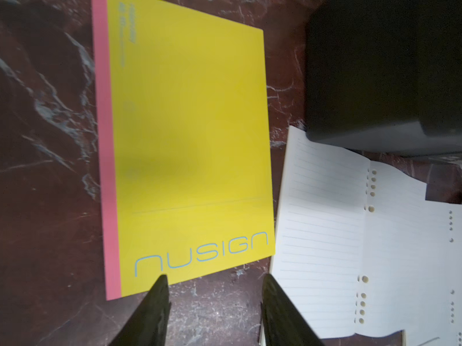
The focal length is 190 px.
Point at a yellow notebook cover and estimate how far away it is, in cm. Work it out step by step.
Position in the image: (183, 129)
Opposite edges: (99, 149), (269, 141)
Size in pixels = √((269 - 99)² + (149 - 141)²) = 170 px
Physical size ≈ 15.3 cm
Distance = focal length × physical size / size in pixels = 190 × 15.3 / 170 = 17.1 cm
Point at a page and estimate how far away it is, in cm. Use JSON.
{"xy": [314, 269], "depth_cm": 22.0}
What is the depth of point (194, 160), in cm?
16.8
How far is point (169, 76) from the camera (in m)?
0.162
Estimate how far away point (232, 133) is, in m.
0.184
